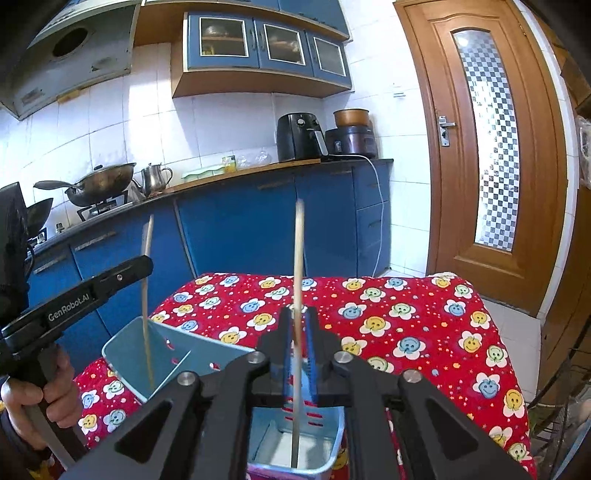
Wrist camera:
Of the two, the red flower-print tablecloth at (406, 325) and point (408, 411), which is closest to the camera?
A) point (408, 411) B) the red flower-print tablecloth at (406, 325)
A)
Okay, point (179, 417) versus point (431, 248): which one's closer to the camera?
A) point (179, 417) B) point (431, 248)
A)
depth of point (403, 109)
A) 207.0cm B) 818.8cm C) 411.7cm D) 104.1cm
D)
